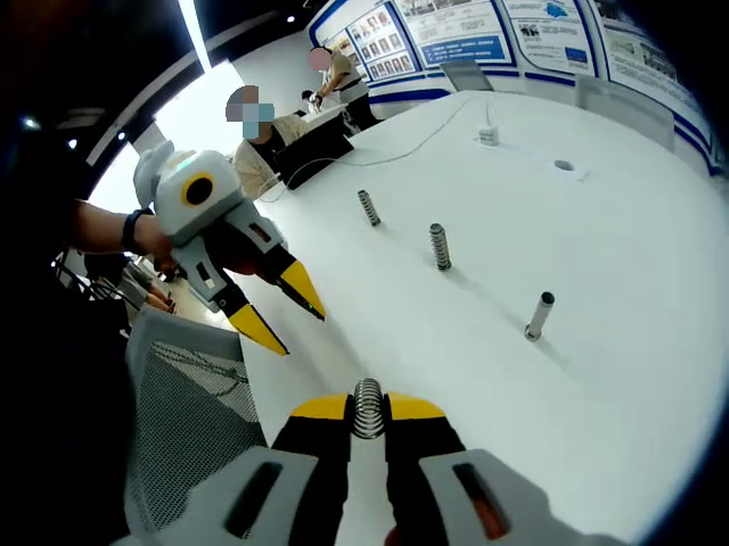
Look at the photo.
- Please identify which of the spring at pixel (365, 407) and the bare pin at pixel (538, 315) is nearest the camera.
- the spring
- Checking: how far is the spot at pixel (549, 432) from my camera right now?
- 4.6 in
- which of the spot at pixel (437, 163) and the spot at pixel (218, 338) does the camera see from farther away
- the spot at pixel (437, 163)
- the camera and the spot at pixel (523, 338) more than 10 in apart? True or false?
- false
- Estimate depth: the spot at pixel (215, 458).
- 6.7 in
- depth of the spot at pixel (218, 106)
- 100.5 in
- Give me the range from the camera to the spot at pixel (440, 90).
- 77.6 in
